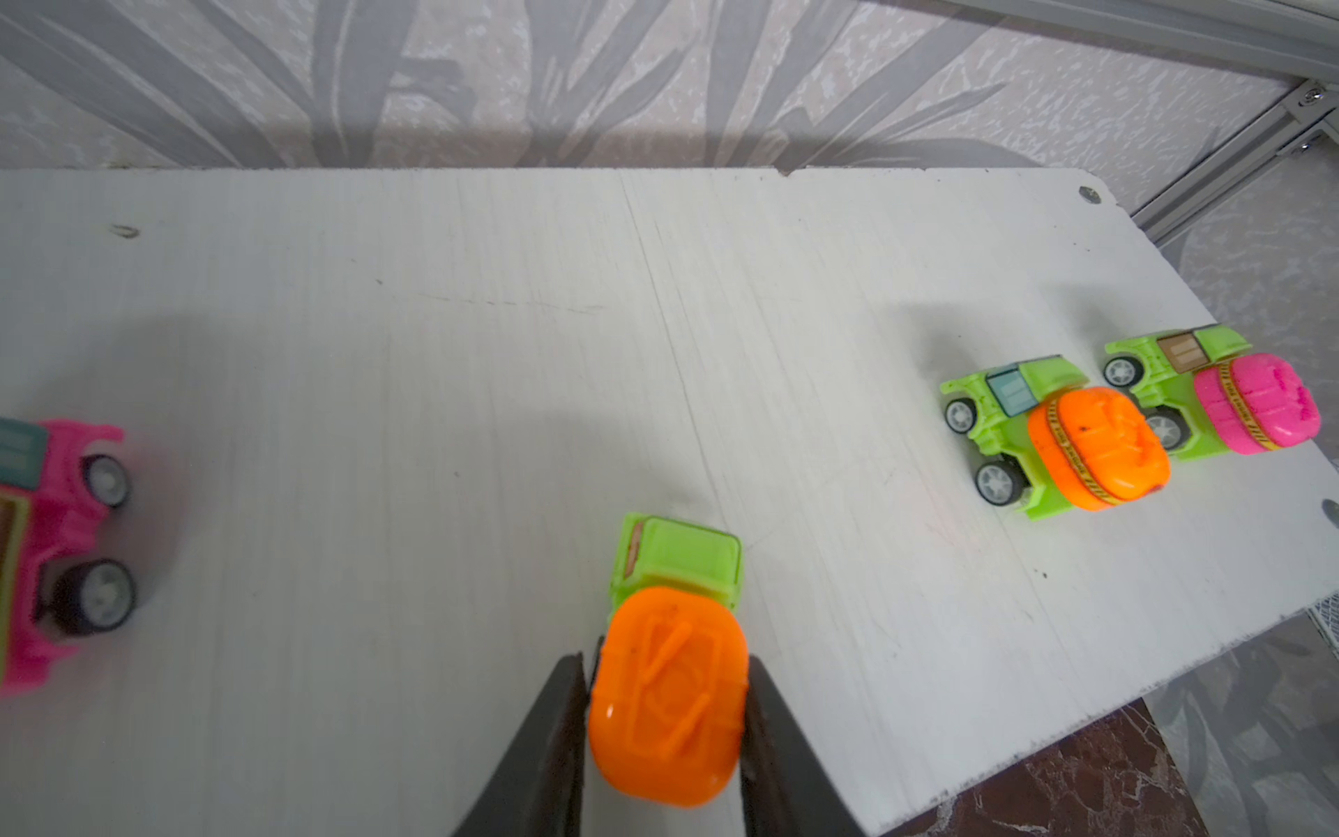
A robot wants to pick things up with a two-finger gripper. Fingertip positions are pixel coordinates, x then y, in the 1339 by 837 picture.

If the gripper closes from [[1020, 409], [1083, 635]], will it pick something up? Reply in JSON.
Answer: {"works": false, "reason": "finger_hits_object"}

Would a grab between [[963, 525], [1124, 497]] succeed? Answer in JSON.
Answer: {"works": true}

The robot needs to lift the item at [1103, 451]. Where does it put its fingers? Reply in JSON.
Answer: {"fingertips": [[983, 339], [1050, 589]]}

